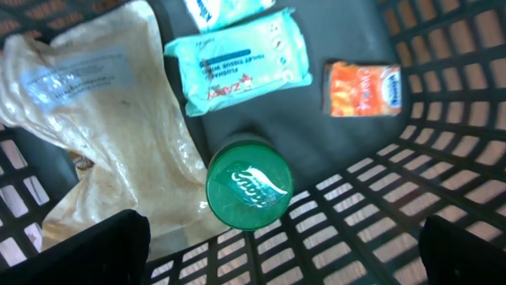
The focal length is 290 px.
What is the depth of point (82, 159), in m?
0.258
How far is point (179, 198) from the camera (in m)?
0.265
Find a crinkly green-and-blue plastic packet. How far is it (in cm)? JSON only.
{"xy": [244, 62], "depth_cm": 26.5}
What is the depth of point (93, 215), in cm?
23.0
